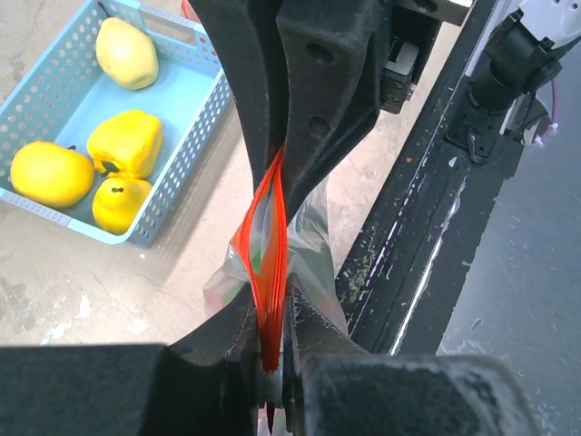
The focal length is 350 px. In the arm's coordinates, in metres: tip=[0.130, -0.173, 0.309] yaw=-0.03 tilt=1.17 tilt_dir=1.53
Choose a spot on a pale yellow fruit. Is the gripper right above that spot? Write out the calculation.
Pale yellow fruit: pixel (125, 50)
Where the gripper would land: (275, 280)
Offset right in the picture ≈ -0.202 m
Offset up in the picture ≈ 0.333 m
Picture right, in the arm's axes = (cos(yaw), sin(yaw)) = (cos(-0.03), sin(-0.03)) = (1.000, -0.030)
Picture up, in the arm's axes = (-sin(yaw), cos(yaw)) = (0.030, 1.000)
Move = offset right × picture right + offset up × picture up = -0.202 × (1.000, -0.030) + 0.333 × (0.030, 1.000) = (-0.192, 0.339) m
Target = tip + move = (0.130, -0.173) + (-0.192, 0.339) = (-0.062, 0.166) m
Distance to move = √((-0.192)² + 0.339²) = 0.390 m
Lined up (within 0.02 m)? 0.390 ≥ 0.02, so no
